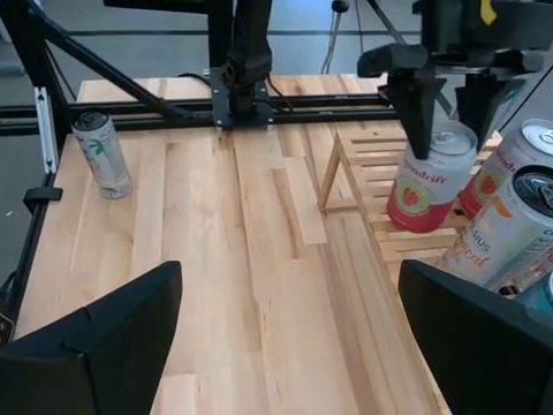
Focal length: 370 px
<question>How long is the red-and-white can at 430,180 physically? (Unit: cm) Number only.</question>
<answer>12.6</answer>
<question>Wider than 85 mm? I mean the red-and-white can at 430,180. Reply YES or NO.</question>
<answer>NO.</answer>
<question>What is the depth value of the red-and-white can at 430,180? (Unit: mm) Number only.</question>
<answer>365</answer>
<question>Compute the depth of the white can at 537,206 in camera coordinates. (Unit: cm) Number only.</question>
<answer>26.7</answer>
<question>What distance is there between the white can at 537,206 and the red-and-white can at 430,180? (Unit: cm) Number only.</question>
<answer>10.7</answer>
